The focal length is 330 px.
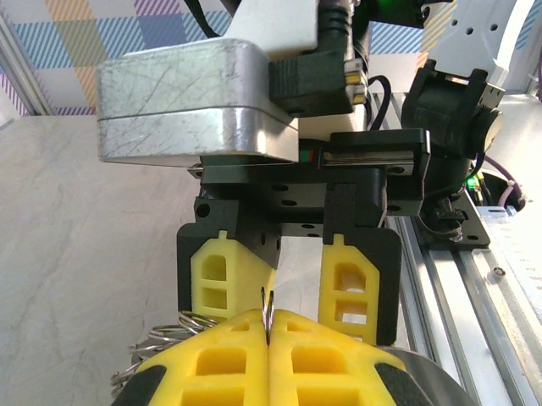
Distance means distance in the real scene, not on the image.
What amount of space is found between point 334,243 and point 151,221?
0.34 metres

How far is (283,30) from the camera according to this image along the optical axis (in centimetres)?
7.2

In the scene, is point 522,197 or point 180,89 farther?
point 522,197

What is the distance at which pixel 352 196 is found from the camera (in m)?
0.11

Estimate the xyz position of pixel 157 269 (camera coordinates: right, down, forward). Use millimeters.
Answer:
(-116, 70, 355)

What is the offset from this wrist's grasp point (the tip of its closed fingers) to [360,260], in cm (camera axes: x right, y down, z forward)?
(3.0, -1.7, 1.8)

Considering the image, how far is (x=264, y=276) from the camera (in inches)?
5.96

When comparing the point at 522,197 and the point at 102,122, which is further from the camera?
the point at 522,197

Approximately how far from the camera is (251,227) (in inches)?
5.50

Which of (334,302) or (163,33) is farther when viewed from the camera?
(163,33)

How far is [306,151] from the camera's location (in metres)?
0.12

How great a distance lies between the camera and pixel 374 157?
121 millimetres

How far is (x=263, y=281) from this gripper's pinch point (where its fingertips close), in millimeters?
57

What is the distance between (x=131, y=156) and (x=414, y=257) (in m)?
0.33

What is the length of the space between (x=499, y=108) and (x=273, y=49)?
2.194ft

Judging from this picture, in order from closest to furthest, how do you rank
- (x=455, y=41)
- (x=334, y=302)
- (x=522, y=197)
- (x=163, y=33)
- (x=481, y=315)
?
1. (x=334, y=302)
2. (x=481, y=315)
3. (x=455, y=41)
4. (x=522, y=197)
5. (x=163, y=33)

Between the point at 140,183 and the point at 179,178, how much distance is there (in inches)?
2.24

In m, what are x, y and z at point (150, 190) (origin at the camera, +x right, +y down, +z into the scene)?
(-0.162, -0.019, 0.465)

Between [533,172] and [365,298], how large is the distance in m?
0.47

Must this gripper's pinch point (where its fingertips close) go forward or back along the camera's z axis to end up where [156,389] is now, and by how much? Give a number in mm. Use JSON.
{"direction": "back", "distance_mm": 35}

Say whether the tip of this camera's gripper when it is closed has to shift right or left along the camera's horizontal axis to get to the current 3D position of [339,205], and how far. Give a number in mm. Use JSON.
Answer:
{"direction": "right", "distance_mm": 24}

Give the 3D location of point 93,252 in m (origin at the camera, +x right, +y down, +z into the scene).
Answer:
(-0.199, 0.056, 0.382)

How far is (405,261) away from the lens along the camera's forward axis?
34.1 cm

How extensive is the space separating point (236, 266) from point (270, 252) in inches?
1.50

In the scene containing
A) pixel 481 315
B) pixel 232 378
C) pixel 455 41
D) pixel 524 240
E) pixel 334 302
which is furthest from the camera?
pixel 524 240

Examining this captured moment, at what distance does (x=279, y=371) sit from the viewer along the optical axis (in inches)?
2.45

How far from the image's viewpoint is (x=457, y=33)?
306 millimetres
